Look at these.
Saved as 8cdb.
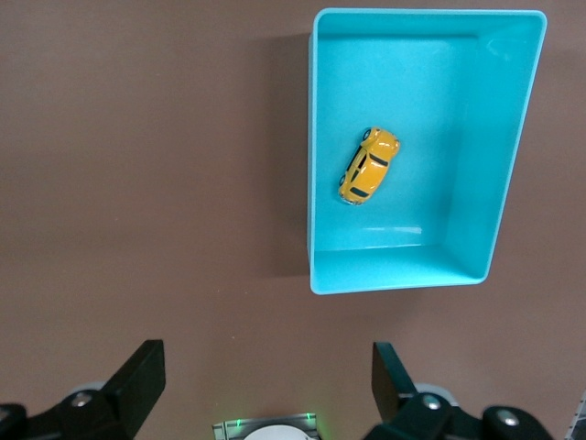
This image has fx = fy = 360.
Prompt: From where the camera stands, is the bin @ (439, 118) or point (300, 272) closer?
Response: bin @ (439, 118)

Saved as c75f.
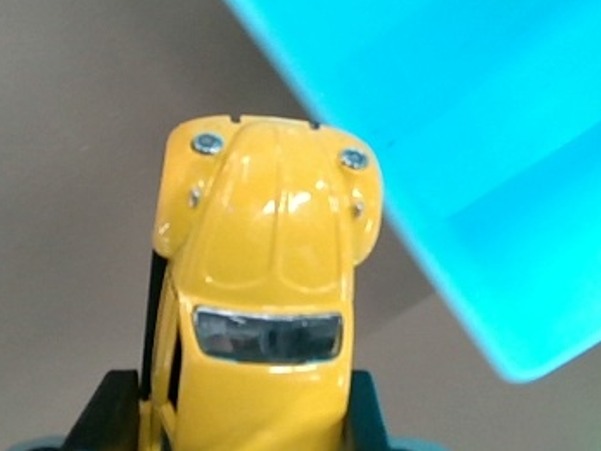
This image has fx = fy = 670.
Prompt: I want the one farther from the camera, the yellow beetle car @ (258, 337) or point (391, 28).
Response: point (391, 28)

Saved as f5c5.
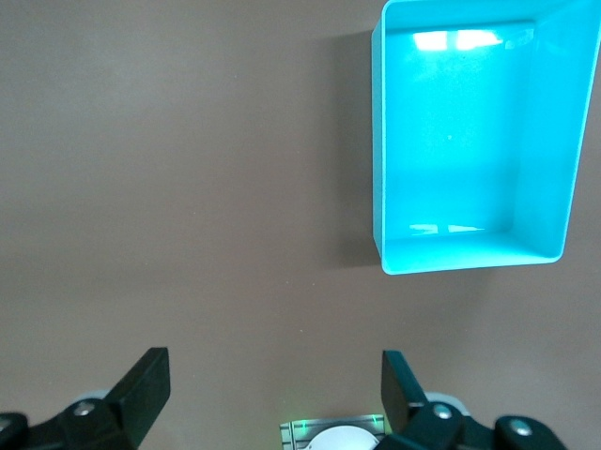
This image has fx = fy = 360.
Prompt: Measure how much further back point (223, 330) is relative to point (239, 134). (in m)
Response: 0.100

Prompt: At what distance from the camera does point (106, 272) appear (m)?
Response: 0.576

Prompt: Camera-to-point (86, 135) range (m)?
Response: 0.510

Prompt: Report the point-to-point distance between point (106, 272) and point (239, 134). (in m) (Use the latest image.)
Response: 0.309

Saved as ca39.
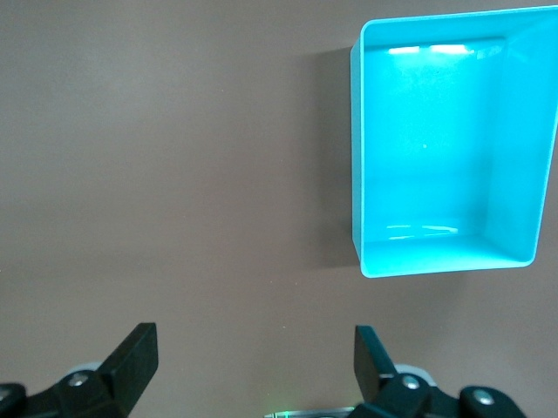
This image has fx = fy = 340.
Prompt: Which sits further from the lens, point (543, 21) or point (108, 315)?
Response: point (108, 315)

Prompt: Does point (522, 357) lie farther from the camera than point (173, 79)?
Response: Yep

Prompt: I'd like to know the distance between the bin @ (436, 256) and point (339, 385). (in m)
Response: 0.331

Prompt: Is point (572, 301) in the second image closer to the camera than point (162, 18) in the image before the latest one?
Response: Yep

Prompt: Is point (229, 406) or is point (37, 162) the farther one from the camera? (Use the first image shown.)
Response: point (229, 406)

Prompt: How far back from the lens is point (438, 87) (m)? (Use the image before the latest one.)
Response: 0.501

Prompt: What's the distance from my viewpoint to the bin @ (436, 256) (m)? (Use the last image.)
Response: 0.494

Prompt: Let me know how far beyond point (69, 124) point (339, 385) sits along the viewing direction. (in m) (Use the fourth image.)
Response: 0.149

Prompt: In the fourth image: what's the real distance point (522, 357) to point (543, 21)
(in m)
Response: 0.571

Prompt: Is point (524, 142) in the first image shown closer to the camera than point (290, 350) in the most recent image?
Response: Yep

